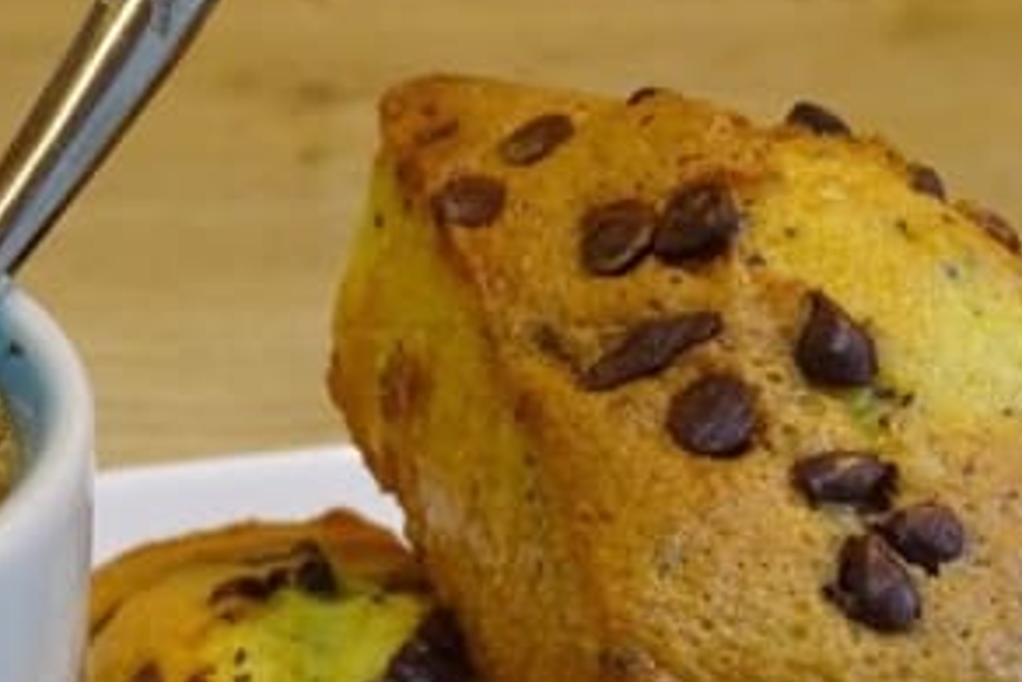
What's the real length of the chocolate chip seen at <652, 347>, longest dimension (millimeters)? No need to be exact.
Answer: Maybe 14 millimeters.
